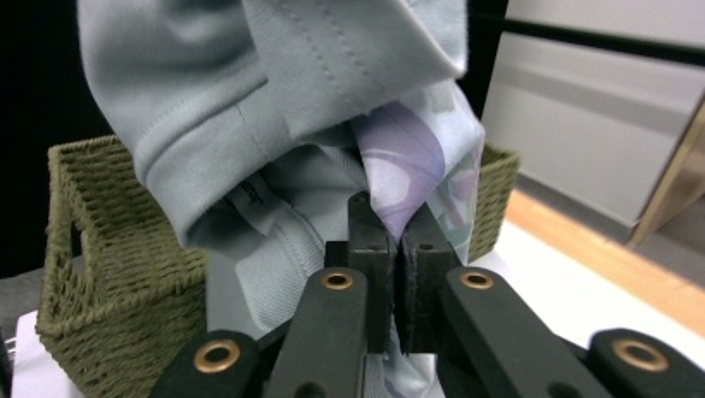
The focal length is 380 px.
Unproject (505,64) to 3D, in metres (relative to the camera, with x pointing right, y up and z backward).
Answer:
(0.619, 0.543, -1.507)

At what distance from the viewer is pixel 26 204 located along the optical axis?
2.854ft

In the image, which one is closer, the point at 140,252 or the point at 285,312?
the point at 285,312

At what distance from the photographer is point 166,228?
0.439m

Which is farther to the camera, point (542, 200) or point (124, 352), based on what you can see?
point (542, 200)

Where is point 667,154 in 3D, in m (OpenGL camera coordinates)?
(1.008, 0.143, -1.191)

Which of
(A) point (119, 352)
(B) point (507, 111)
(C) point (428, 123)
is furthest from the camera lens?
(B) point (507, 111)

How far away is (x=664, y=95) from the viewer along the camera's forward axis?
114.3cm

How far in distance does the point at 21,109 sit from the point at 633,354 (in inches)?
40.87

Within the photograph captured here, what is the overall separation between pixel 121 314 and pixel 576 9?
58.02 inches

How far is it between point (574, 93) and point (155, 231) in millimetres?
1430

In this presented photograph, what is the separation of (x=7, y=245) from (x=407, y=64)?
4.025 feet

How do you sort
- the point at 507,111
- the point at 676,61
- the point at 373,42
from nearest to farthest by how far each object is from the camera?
the point at 373,42 < the point at 676,61 < the point at 507,111

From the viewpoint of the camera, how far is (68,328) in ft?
0.635

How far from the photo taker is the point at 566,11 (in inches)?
48.17

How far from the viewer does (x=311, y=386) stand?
48mm

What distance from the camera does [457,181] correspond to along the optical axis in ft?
0.410

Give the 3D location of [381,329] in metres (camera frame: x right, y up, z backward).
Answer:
(0.006, -0.028, -0.081)

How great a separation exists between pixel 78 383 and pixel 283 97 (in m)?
0.225

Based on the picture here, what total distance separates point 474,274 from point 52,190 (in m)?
0.358

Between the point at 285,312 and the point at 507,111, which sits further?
the point at 507,111

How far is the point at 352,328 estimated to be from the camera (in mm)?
59

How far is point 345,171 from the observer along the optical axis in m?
0.121
